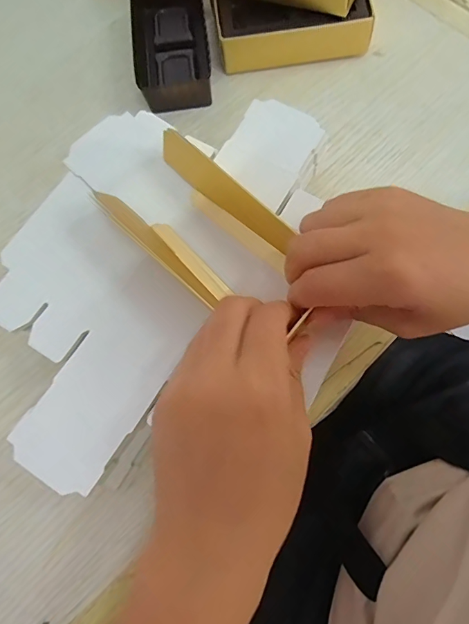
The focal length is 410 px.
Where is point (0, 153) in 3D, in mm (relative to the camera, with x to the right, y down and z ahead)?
(-177, -122, 325)

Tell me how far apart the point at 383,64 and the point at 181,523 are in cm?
34.7

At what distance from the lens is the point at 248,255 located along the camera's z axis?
0.24 m

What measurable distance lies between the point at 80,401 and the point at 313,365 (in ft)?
0.42

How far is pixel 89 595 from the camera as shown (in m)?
0.24

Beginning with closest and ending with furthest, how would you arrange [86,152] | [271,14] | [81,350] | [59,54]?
[81,350]
[86,152]
[271,14]
[59,54]

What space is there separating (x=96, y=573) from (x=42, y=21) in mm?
424

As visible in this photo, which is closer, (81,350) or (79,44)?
(81,350)

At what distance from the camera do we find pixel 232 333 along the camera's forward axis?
0.556ft

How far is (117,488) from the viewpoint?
242mm

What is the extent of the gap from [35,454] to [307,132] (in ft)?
0.78

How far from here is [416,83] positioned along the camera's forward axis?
30.6 cm

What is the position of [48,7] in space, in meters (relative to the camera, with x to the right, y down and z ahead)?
(-0.162, -0.268, 0.364)

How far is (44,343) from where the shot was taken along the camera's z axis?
9.38 inches

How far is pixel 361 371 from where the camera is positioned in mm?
251

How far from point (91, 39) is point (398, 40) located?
255 mm

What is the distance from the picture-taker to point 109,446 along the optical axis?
21.7 centimetres

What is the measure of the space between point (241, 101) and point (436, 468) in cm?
33.8

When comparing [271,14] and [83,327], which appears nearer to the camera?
[83,327]

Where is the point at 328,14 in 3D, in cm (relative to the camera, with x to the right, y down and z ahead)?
(6.8, -21.6, 28.3)

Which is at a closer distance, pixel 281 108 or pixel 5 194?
pixel 281 108

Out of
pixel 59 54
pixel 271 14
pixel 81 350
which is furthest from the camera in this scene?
pixel 59 54

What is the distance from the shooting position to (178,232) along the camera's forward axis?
9.82 inches
